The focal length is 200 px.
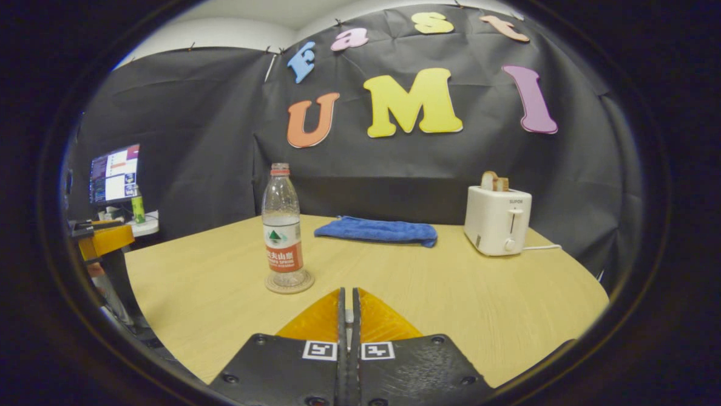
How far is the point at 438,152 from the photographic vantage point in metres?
0.595

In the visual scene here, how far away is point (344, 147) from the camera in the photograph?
77.7cm

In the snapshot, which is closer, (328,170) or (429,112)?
(429,112)

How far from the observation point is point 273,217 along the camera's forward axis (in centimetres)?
25.9

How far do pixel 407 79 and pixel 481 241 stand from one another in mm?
701

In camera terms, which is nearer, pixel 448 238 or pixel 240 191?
pixel 448 238

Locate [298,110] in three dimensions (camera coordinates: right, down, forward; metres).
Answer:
(-0.325, -0.563, 0.893)

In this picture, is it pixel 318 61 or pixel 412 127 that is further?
pixel 318 61

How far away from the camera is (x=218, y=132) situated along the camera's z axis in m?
0.873

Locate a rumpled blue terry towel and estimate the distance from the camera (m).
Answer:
(377, 230), 0.540 m

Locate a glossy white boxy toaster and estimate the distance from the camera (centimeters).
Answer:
(497, 221), 33.6 centimeters

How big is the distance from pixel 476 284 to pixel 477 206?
0.250 metres

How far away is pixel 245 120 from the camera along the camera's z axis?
0.988 m

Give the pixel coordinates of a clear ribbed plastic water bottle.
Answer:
(281,224)

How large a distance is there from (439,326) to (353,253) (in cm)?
28.7

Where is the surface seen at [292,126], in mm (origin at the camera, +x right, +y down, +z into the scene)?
(-356, -467, 912)

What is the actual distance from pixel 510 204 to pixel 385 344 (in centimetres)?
40.0

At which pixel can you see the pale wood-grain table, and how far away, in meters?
(483, 308), 0.193 meters

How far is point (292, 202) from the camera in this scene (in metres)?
0.272

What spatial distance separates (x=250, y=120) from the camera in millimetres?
1016

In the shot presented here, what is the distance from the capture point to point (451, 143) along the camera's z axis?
564mm
